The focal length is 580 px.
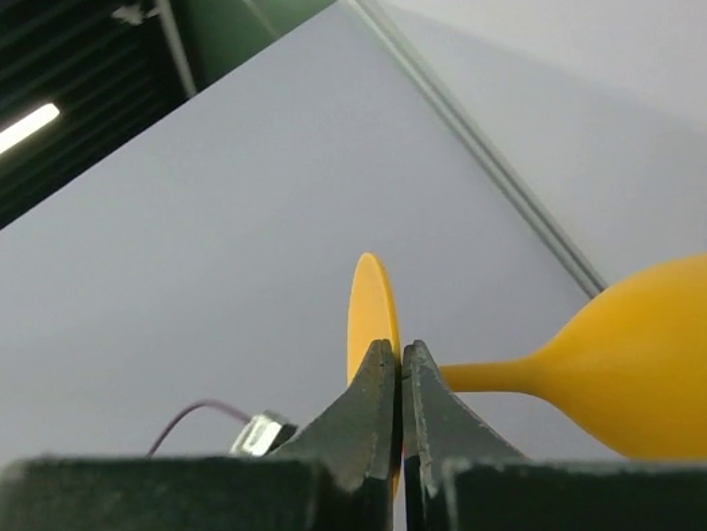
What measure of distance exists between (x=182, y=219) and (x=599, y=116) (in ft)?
1.983

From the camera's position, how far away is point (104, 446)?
84.5 cm

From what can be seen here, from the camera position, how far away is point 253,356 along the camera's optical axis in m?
0.883

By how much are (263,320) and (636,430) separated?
0.770 meters

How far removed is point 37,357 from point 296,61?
0.585 m

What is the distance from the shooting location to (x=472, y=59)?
848 mm

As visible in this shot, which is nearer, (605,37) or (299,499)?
(299,499)

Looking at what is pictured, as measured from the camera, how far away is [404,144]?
3.126 feet

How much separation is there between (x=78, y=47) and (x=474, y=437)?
292.6 centimetres

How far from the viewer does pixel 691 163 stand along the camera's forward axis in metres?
0.625

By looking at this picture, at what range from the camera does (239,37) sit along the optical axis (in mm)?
2415

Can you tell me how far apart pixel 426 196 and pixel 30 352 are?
0.624m

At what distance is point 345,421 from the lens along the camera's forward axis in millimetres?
92

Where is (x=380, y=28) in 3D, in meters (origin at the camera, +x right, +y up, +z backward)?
(0.046, 0.386, -0.963)

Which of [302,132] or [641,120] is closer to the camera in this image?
[641,120]

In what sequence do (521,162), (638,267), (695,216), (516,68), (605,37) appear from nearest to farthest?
(605,37) → (695,216) → (516,68) → (638,267) → (521,162)

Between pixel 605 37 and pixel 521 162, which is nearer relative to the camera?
pixel 605 37

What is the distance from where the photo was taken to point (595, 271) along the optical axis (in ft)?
3.053

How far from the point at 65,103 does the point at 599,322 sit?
306.1 cm

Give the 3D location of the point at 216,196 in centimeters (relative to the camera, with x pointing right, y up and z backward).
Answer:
(-20.5, 10.5, -90.9)

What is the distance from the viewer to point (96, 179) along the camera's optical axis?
894 mm

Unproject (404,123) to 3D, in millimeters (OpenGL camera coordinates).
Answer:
(86, 232, -958)

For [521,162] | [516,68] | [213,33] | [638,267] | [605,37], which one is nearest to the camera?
[605,37]
